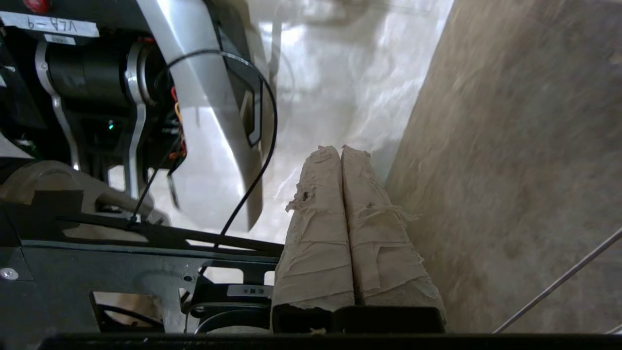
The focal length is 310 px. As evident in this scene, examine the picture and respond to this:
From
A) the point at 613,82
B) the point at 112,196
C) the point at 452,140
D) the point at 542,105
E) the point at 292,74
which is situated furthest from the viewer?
the point at 292,74

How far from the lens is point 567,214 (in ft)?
1.074

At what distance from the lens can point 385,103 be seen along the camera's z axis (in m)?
0.793

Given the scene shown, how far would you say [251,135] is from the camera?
59.4cm

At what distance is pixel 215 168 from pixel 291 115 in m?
0.287

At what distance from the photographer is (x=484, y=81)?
503 millimetres

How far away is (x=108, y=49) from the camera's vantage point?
521 millimetres

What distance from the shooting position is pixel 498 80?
470mm

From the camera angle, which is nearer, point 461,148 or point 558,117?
point 558,117

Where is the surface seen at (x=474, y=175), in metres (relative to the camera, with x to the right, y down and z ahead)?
(0.269, -0.001, 0.508)

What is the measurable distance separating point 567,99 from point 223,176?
546mm

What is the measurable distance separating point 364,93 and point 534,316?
1.880 feet

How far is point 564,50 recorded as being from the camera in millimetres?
352

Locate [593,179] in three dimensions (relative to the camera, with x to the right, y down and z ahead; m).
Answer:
(0.281, 0.004, 0.303)

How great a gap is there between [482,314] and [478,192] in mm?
181

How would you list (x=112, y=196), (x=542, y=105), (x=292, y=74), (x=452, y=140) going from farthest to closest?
(x=292, y=74), (x=452, y=140), (x=112, y=196), (x=542, y=105)

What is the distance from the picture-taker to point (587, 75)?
0.320 metres

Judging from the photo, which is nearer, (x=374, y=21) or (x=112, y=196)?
(x=112, y=196)

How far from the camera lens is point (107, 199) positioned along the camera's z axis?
457 millimetres

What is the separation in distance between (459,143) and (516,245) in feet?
0.728

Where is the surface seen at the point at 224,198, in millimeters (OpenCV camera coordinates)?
(-183, 48, 662)

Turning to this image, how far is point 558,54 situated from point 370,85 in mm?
434

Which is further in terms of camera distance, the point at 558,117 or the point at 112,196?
the point at 112,196
